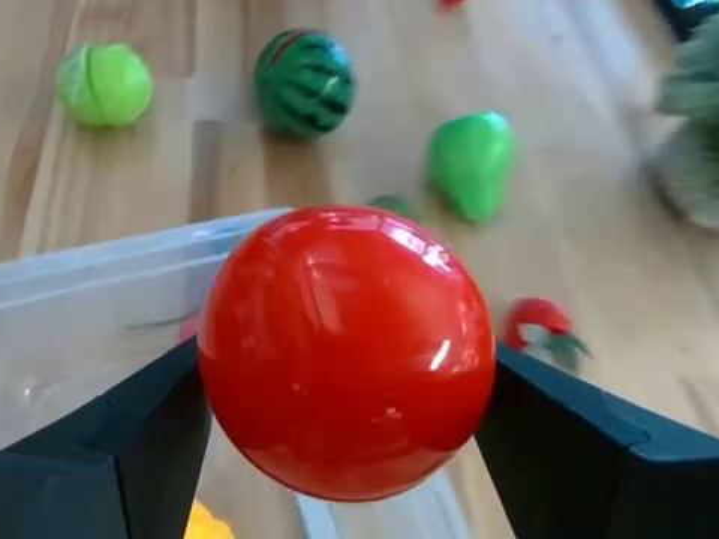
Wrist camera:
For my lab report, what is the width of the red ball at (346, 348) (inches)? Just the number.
2.0
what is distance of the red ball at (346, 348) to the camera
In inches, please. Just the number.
2.9
